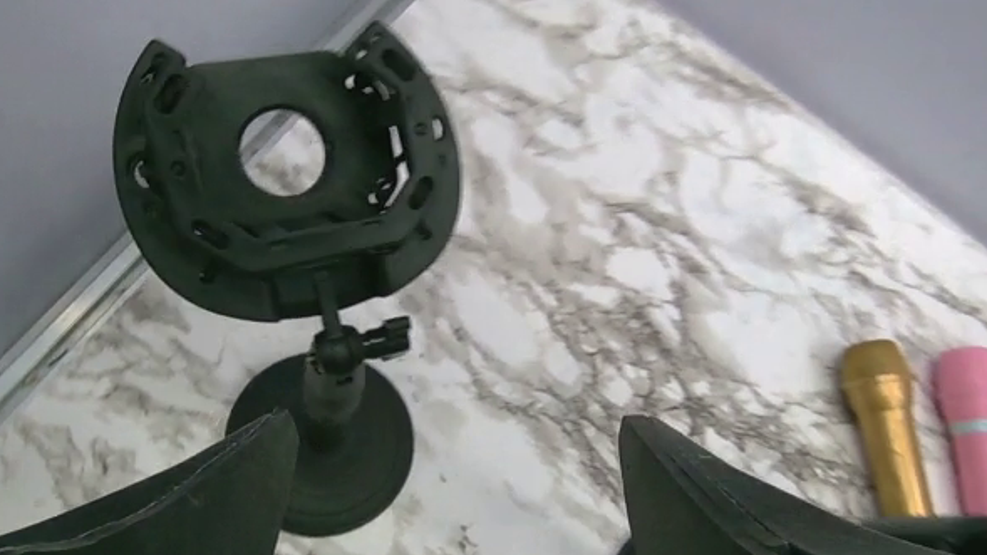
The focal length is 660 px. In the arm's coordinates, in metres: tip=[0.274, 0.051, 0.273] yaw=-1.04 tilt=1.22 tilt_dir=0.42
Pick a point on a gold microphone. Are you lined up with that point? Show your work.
Gold microphone: at (875, 374)
Where the gripper would land if it went straight down: (355, 520)
Error right in the picture ≈ 0.368 m
Error up in the picture ≈ 0.107 m
Picture right, in the arm's axes = (cos(yaw), sin(yaw)) = (cos(-1.04), sin(-1.04)) = (0.506, -0.862)
Picture up, in the arm's axes = (-sin(yaw), cos(yaw)) = (0.862, 0.506)
Move = error right · picture right + error up · picture up = 0.368 · (0.506, -0.862) + 0.107 · (0.862, 0.506) = (0.278, -0.263) m
New position = tip + move = (0.274, 0.051) + (0.278, -0.263) = (0.552, -0.212) m
Distance to move = √(0.278² + (-0.263)²) = 0.383 m
Lined up (within 0.02 m)? 0.383 ≥ 0.02, so no
